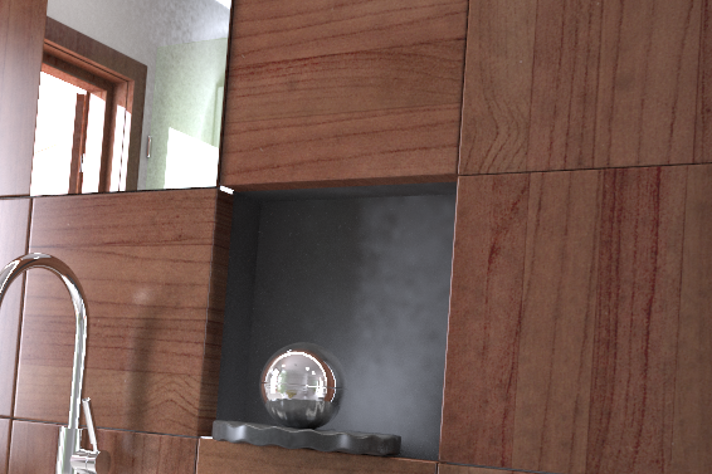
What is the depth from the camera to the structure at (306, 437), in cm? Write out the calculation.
Opposite edges: (212, 430), (401, 447)
Actual size across the line of sight: about 22.4 cm
Size in the image = sqrt((401 - 212)^2 + (447 - 430)^2) = 190 px
Focal length: about 1120 px
Depth = focal length * actual size / size in the image = 1120 * 22.4 / 190 = 132.0 cm
